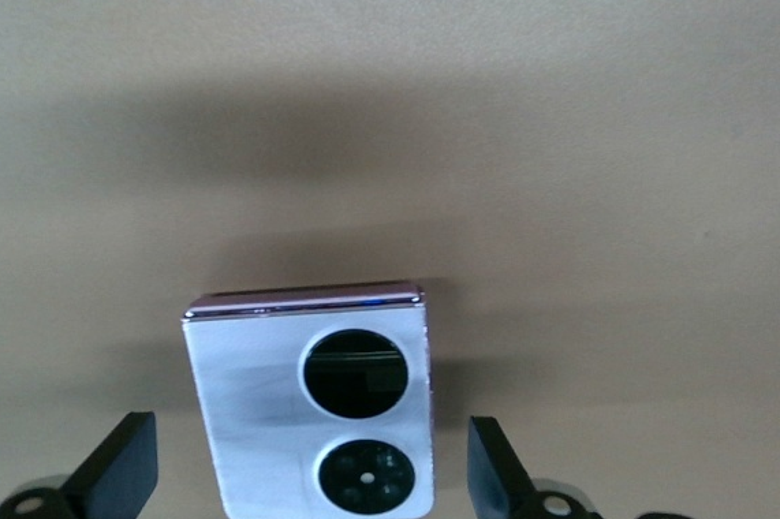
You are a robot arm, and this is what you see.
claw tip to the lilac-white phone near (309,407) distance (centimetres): 0.7
